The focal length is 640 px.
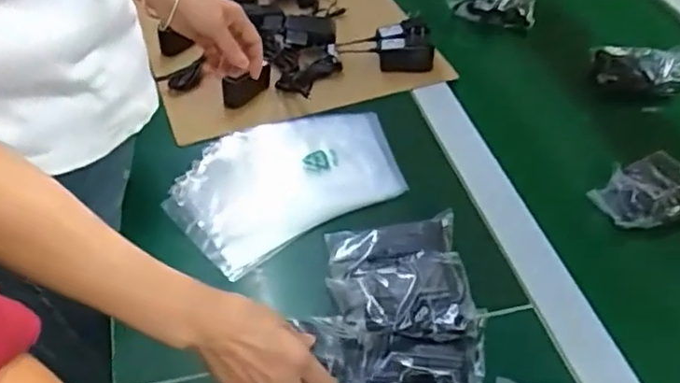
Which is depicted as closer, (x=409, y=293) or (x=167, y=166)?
(x=409, y=293)

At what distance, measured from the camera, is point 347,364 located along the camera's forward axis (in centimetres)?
53.7

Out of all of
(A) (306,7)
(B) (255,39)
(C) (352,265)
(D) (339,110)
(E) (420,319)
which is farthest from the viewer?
(A) (306,7)

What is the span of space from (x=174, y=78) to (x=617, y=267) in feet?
2.370

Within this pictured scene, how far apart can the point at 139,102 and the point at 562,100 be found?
58.2 cm

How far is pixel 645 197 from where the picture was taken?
0.686 meters

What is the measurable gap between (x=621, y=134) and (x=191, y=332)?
0.685 m

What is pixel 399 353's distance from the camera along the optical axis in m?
0.565

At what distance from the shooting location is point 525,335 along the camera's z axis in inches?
25.34

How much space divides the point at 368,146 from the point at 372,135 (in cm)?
1.8

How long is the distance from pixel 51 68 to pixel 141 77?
125mm

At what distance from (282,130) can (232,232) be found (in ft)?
0.501

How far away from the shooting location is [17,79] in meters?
0.485

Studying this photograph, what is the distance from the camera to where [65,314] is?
0.627 meters

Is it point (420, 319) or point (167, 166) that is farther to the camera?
point (167, 166)

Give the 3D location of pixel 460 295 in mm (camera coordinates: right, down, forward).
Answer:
(103, 90, 566)

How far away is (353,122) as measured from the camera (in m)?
0.797

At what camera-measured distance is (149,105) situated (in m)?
0.637

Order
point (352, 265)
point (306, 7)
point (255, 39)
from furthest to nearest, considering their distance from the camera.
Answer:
point (306, 7) → point (255, 39) → point (352, 265)

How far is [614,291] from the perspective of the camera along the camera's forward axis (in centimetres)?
104.3

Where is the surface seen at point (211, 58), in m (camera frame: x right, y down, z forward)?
(-0.151, -0.155, 0.729)

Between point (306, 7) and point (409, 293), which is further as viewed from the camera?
point (306, 7)

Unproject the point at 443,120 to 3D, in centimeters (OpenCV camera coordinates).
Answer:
(12.8, -8.9, 81.6)
